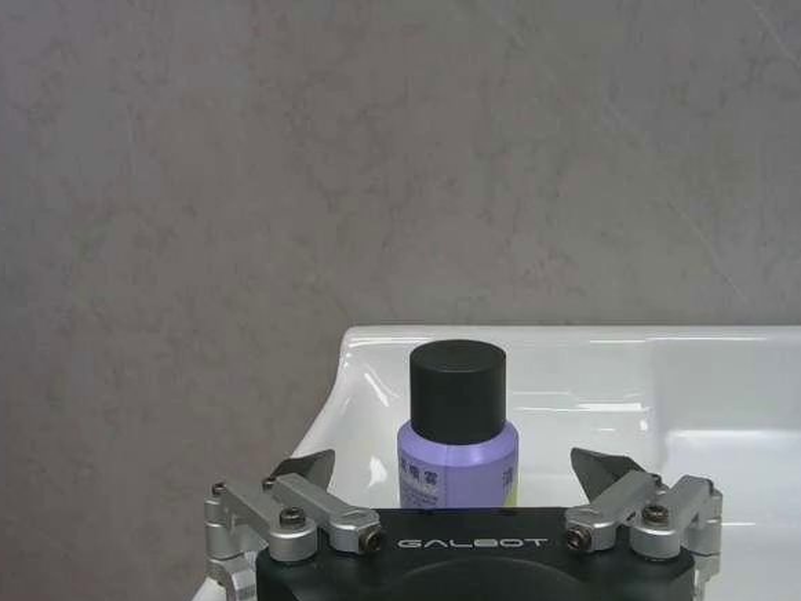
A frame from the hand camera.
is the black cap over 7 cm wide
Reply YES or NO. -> NO
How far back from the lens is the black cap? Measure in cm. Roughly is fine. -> 17 cm
